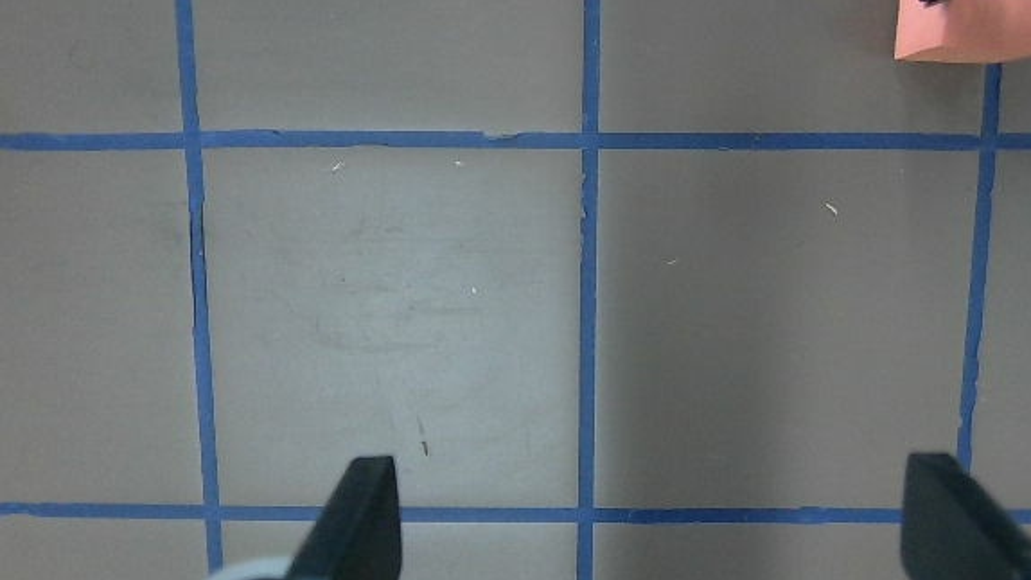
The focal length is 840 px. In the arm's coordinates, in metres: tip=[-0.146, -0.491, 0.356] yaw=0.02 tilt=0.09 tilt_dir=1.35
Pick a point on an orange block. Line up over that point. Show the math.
Orange block: pixel (970, 17)
Where the gripper would land: (610, 259)
Offset right in the picture ≈ 0.189 m
Offset up in the picture ≈ 0.131 m
Picture right, in the arm's axes = (cos(yaw), sin(yaw)) = (cos(0.02), sin(0.02)) = (1.000, 0.020)
Picture up, in the arm's axes = (-sin(yaw), cos(yaw)) = (-0.020, 1.000)
Move = offset right × picture right + offset up × picture up = 0.189 × (1.000, 0.020) + 0.131 × (-0.020, 1.000) = (0.186, 0.135) m
New position = tip + move = (-0.146, -0.491) + (0.186, 0.135) = (0.040, -0.356) m
Length of the move = √(0.186² + 0.135²) = 0.230 m
Lined up before the move (within 0.02 m)? 0.230 ≥ 0.02, so no
